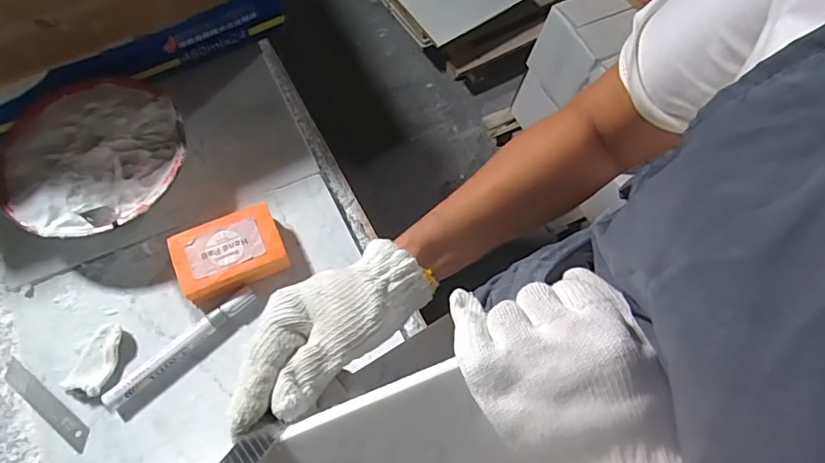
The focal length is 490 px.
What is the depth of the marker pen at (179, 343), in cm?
41.3
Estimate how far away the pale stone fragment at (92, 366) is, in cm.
41.3
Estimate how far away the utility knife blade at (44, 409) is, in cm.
41.0
